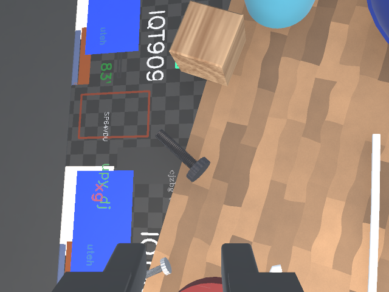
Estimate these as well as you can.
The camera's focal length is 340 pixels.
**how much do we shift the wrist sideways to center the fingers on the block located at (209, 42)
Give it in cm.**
Right: 1.2 cm

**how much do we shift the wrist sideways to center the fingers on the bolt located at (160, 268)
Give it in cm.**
Left: 2.8 cm

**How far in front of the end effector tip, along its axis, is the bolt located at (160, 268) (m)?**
Roughly 0.143 m

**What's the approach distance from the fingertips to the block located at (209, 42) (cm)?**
Roughly 16.5 cm

